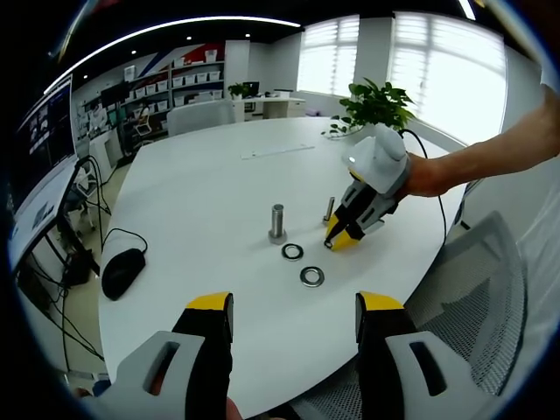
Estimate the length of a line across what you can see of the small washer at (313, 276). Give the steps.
True size: about 3.6 cm
Opposite edges: (300, 276), (324, 276)
Size in the image = 324 - 300 = 24 px
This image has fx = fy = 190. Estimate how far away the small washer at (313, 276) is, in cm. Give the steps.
Distance = focal length * true size / size in the image = 190 * 3.6 / 24 = 28.5 cm
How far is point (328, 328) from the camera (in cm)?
20.3
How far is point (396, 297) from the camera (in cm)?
23.4
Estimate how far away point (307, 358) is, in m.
0.17
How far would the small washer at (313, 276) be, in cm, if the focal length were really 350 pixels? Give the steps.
Distance = focal length * true size / size in the image = 350 * 3.6 / 24 = 52.5 cm
